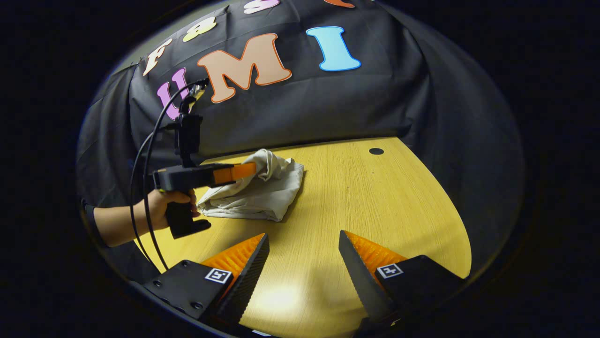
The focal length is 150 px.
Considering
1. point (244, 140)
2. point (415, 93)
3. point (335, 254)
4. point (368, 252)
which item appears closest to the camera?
point (368, 252)

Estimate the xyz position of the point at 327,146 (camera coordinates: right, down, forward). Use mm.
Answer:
(113, -128, 618)

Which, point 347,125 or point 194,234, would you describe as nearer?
point 194,234

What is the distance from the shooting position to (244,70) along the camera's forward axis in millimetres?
451

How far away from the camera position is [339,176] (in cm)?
42.1

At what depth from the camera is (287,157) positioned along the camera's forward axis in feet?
1.998

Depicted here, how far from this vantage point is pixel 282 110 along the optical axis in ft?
1.855

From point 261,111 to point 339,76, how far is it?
1.169 ft

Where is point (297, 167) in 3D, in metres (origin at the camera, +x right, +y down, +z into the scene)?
(-0.010, -0.019, 0.458)

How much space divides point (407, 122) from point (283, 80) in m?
0.555

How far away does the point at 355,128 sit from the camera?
56.6 cm

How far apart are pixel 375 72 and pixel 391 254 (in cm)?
63.3

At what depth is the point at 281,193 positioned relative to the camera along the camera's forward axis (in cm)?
35.9

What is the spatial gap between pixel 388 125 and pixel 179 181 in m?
0.690

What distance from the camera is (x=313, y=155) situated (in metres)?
0.576

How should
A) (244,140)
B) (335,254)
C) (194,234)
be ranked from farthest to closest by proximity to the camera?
(244,140), (194,234), (335,254)

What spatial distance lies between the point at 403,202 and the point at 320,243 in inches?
8.22

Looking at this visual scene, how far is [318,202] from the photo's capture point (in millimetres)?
351

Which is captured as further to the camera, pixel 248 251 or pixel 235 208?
pixel 235 208

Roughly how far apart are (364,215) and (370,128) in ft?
1.451

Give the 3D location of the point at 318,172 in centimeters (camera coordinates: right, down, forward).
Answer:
(5.6, -0.3, 46.7)

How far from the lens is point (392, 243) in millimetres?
205

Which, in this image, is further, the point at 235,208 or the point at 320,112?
the point at 320,112
